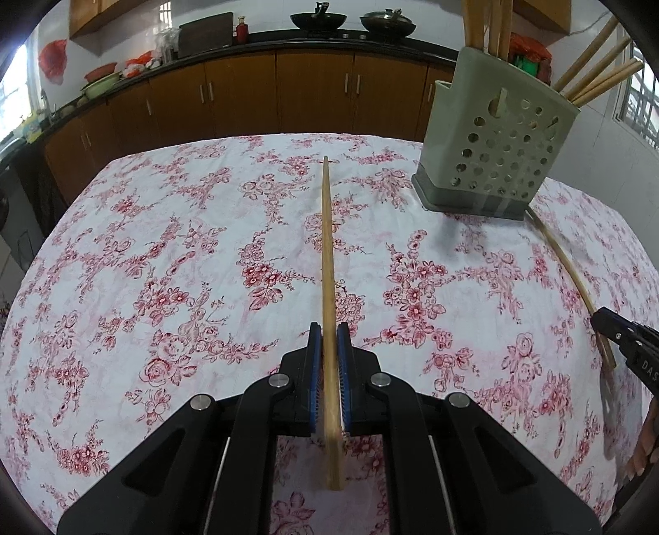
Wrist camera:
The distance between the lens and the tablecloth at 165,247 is 17 centimetres.
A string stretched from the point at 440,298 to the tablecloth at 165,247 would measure 20 centimetres.
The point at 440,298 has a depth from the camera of 15 centimetres.
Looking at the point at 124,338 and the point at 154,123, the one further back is the point at 154,123.
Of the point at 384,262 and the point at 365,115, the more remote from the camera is the point at 365,115.
